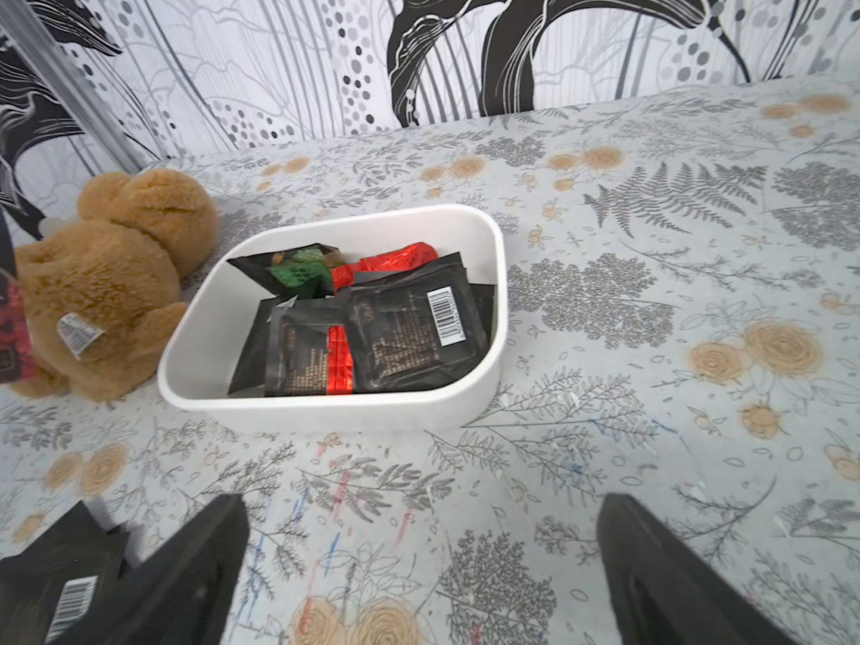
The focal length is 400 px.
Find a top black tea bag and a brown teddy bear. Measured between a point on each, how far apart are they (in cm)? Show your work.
Top black tea bag: at (414, 330), depth ≈ 25.9 cm
Brown teddy bear: at (100, 276), depth ≈ 30.8 cm
Difference across the image ≈ 24.5 cm
Depth difference = 30.8 - 25.9 = 4.9 cm
Total distance = sqrt(difference across the image^2 + depth difference^2) = sqrt(24.5^2 + 4.9^2) = 25.0 cm
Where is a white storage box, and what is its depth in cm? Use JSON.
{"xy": [199, 358], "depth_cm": 30.9}
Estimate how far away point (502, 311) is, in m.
0.239
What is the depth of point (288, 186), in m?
0.541
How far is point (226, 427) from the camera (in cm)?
29.4
